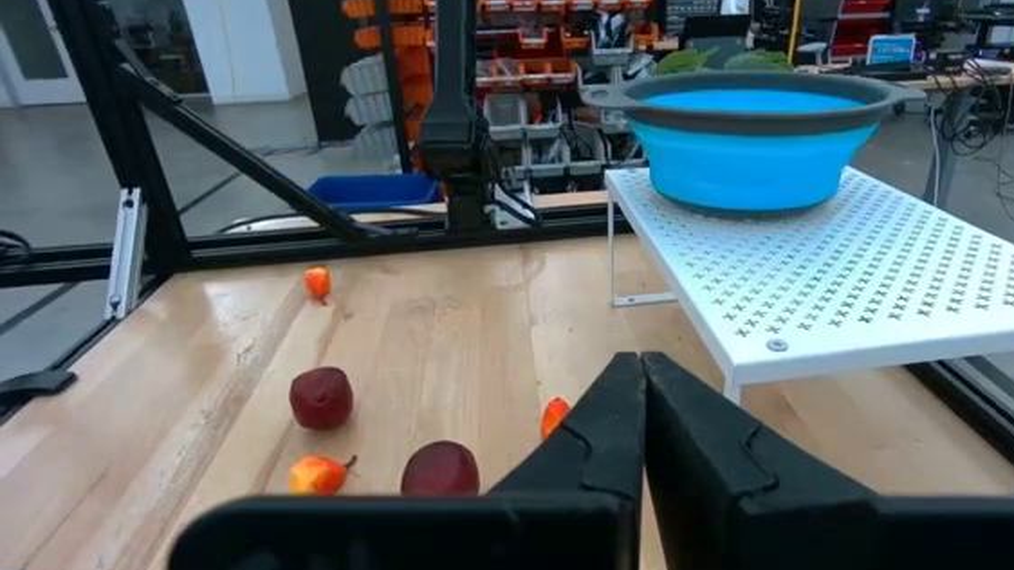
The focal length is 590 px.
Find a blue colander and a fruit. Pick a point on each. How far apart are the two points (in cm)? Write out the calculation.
Blue colander: at (751, 136), depth ≈ 36.0 cm
Fruit: at (322, 390), depth ≈ 42.4 cm
Difference in the image plane ≈ 34.0 cm
Depth difference = 42.4 − 36.0 = 6.4 cm
Distance = √(difference in the image plane² + depth difference²) = √(34.0² + 6.4²) = 34.6 cm
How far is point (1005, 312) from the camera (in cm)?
29.0
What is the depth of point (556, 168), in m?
2.342
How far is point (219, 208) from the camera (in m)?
3.321
